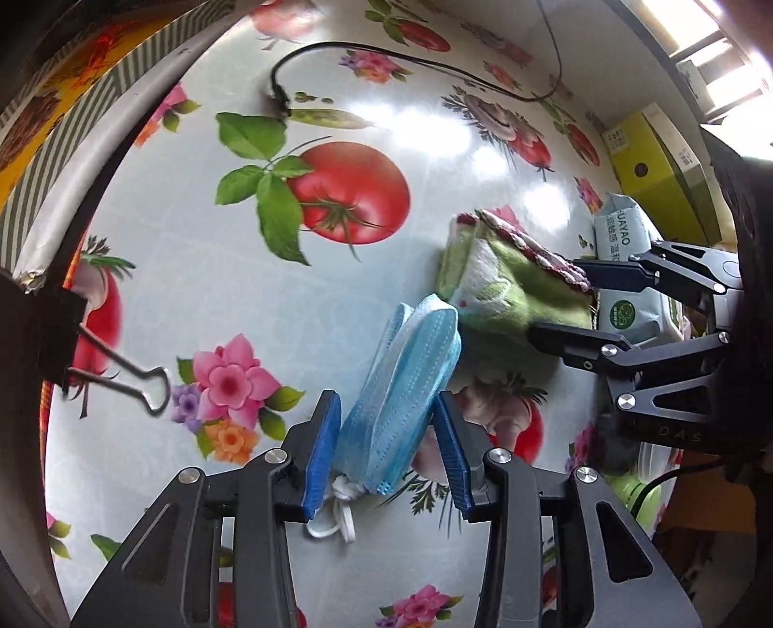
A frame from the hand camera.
> What does the folded blue face mask measure across, in centimetres? Round it. Digits only.
3
> From this vantage point, how far off is the flower-and-tomato tablecloth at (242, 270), in centimetres? Round it. Digits only.
12
> Depth reading at the folded blue face mask, in centimetres? Round it. Digits only.
11
